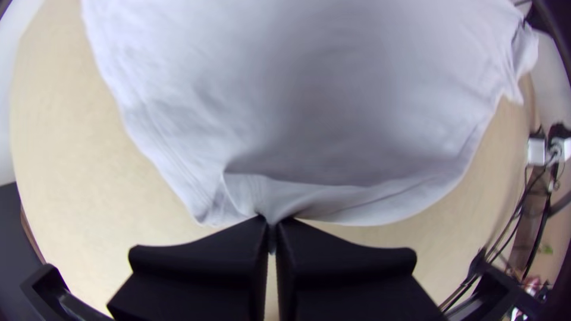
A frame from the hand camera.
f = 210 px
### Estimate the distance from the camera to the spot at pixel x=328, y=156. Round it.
Around 13 centimetres.

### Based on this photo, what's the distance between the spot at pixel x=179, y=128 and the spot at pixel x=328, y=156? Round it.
Around 10 centimetres.

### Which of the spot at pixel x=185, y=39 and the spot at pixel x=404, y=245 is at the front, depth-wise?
The spot at pixel x=185, y=39.

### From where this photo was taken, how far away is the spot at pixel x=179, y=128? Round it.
Around 12 centimetres.

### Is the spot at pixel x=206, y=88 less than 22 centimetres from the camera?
Yes.

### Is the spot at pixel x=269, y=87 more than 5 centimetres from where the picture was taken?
Yes.

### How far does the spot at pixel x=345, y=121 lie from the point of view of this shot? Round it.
Around 13 centimetres.

